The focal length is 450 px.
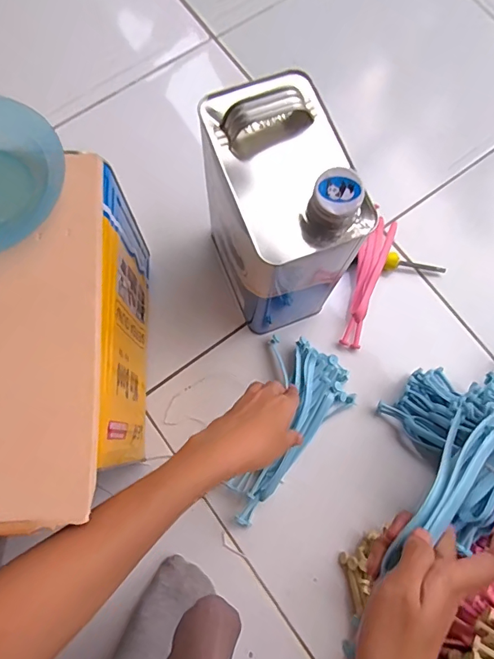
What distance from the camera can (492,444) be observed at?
1.103 feet

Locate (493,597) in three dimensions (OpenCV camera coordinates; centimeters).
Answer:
(23.3, 25.2, 42.2)

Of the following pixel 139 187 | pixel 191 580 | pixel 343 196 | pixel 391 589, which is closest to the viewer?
pixel 391 589

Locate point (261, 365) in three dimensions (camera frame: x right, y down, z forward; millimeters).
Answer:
(18, 46, 574)

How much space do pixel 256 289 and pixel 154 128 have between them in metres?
0.420

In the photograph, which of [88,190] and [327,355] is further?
[327,355]

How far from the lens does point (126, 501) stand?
0.307m

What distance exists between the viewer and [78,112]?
64.1 cm

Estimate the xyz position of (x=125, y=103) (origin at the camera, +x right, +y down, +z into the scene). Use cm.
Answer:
(-18.1, -33.6, 66.6)

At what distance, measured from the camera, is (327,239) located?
36.3cm

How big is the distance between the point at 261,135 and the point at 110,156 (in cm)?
38.8

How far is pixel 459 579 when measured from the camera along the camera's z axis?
0.867ft

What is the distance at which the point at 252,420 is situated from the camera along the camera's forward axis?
363 millimetres

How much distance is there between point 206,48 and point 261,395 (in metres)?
0.554

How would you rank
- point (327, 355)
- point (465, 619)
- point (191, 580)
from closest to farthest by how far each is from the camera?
point (465, 619), point (191, 580), point (327, 355)

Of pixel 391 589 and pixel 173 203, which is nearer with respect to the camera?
pixel 391 589

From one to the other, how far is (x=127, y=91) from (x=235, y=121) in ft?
1.229

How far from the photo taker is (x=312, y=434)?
536 mm

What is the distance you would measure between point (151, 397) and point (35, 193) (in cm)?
28.6

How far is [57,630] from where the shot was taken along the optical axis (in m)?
0.265

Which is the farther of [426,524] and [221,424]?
[221,424]

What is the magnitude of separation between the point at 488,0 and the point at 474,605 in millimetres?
2252

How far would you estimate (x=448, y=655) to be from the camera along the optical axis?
0.432m
